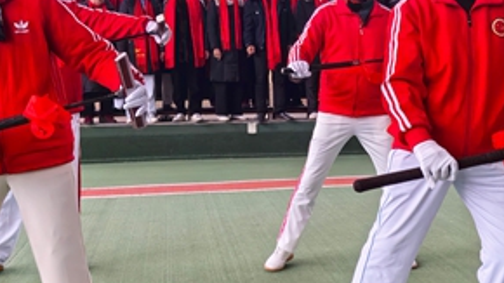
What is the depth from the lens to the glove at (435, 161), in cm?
258.0
